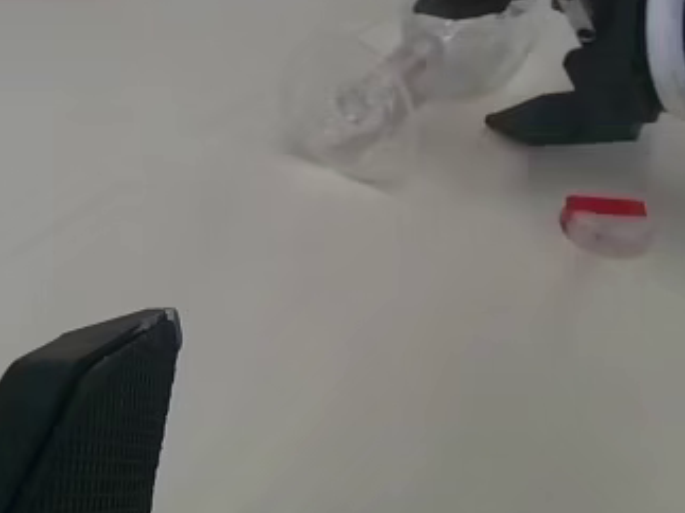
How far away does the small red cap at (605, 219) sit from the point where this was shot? 0.357 m
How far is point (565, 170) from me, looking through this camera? 0.384 m
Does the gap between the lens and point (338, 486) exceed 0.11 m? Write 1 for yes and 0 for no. 1
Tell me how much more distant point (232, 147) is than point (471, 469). 0.132 m
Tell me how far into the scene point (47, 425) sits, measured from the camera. 0.070 m
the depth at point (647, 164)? 0.388 m
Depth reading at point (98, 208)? 0.364 m
